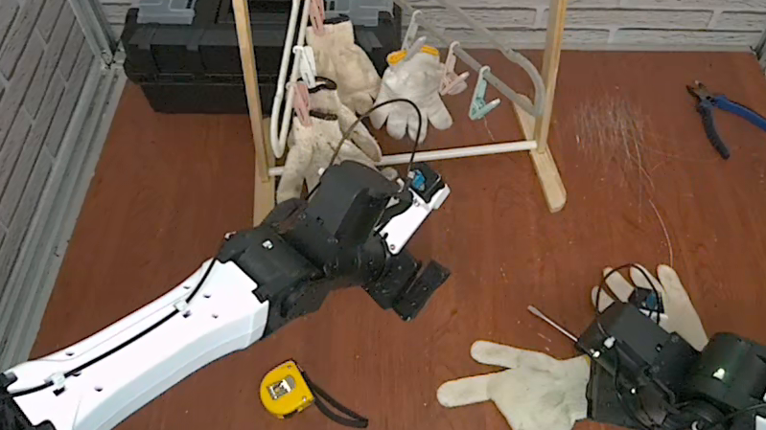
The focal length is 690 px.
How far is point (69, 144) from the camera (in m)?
1.149
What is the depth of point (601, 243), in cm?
99.5
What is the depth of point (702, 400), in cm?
56.9
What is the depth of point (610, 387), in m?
0.736
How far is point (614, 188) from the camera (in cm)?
105.1
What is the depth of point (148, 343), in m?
0.485
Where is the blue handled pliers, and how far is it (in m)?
(708, 102), 1.147 m
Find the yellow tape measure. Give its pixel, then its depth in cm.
(286, 388), 83.3 cm
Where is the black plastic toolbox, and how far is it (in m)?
(178, 48), 1.005 m
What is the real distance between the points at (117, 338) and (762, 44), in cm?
116.9
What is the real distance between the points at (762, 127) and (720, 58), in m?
0.157
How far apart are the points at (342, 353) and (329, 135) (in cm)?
28.0
